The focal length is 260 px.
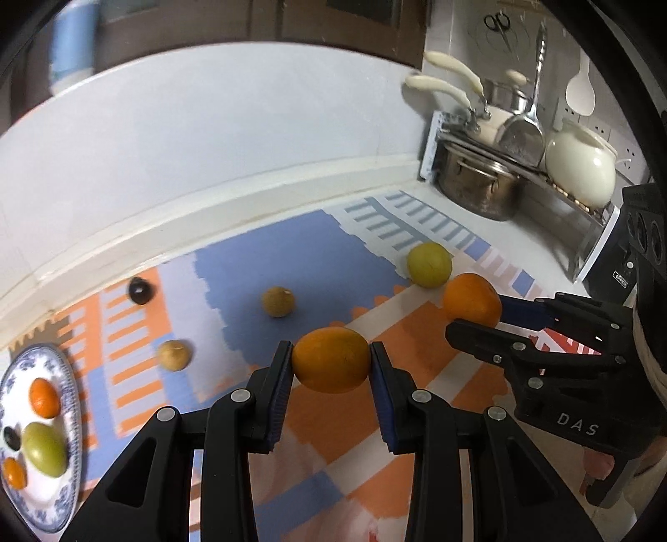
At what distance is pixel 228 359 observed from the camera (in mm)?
189

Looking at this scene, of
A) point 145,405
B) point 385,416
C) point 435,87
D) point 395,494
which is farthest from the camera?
point 435,87

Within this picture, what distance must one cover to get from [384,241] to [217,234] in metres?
0.22

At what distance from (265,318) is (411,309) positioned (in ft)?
0.46

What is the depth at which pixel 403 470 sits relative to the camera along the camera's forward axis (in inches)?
5.30

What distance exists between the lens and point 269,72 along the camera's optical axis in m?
0.22

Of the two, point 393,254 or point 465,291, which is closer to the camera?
point 465,291

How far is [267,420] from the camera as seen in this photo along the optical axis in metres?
0.07

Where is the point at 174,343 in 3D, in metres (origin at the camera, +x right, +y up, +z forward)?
(-0.121, -0.047, 0.169)

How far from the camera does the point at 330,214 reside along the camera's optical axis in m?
0.35

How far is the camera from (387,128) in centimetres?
39.1

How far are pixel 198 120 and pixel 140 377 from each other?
269mm

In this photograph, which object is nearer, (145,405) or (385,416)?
(385,416)

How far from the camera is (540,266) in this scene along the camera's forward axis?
325mm

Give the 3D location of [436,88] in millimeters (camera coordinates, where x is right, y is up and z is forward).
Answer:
(181, 334, 316)

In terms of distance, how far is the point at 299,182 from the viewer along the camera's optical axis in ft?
1.14

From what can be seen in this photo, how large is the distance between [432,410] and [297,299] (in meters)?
0.19
